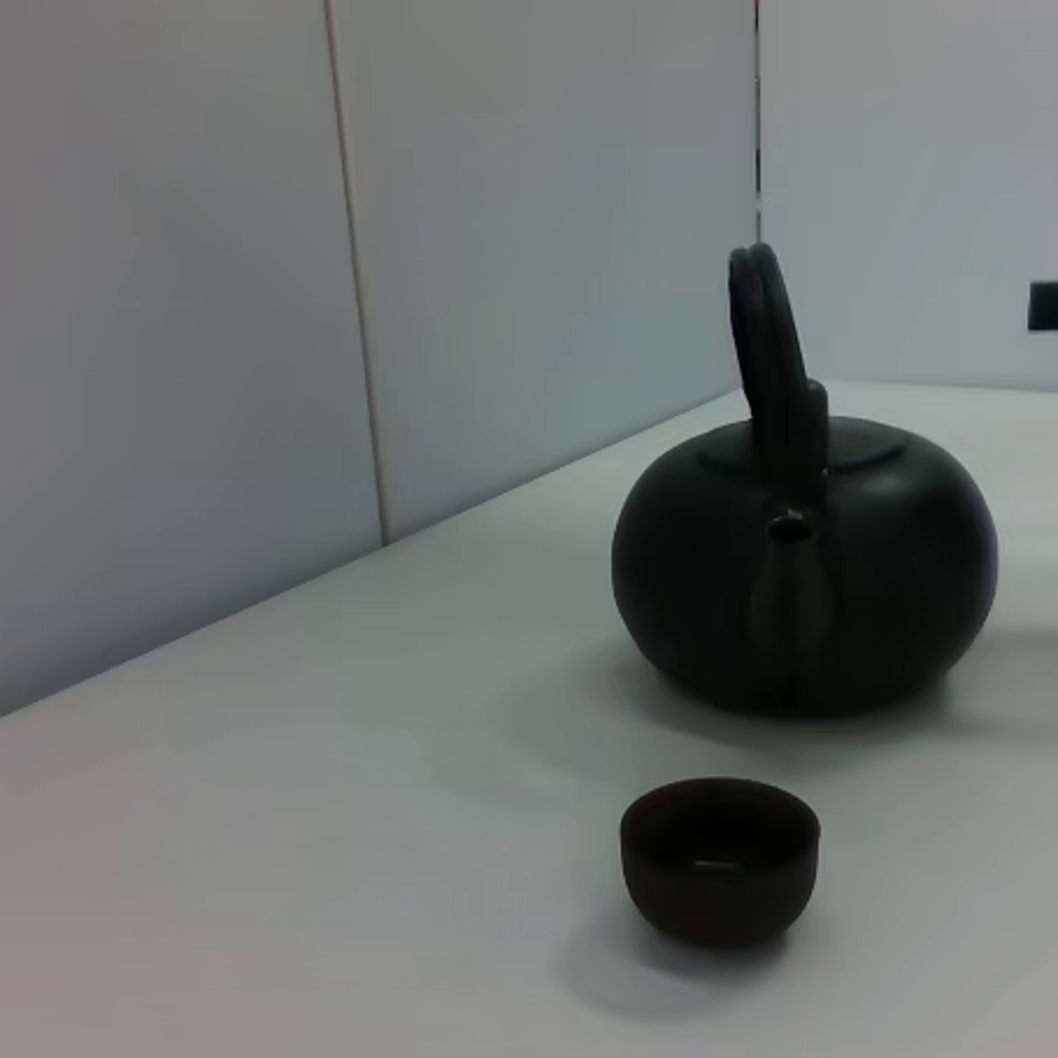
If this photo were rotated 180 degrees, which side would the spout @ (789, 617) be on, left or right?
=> left
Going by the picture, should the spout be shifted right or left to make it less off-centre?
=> left
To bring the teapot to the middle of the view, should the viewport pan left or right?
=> right
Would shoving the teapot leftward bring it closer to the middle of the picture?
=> yes
